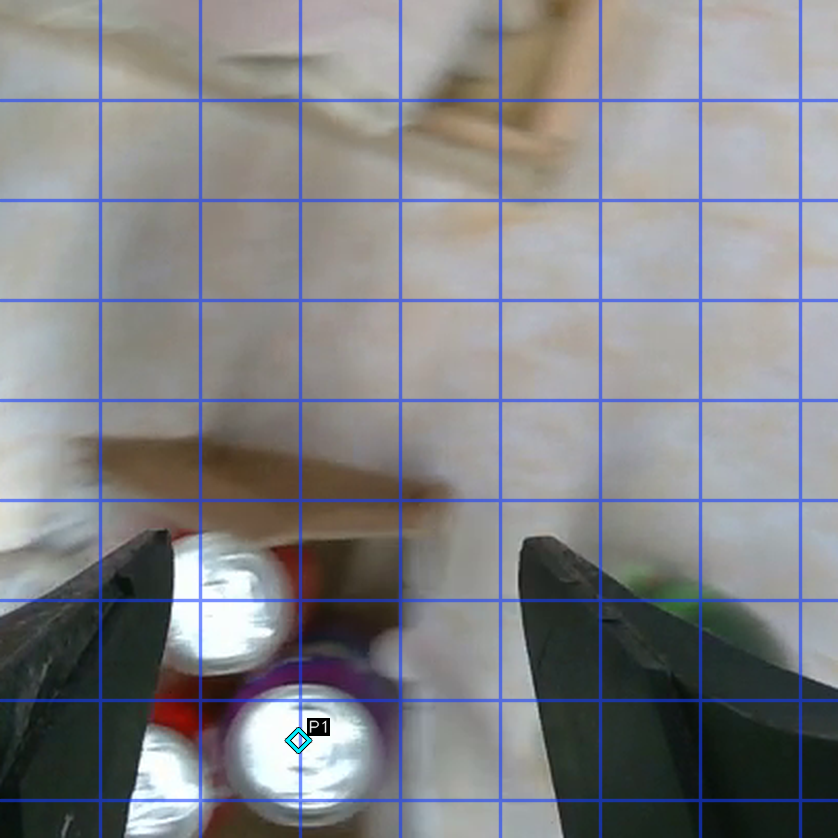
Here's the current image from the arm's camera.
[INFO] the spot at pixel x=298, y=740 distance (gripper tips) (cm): 18.2
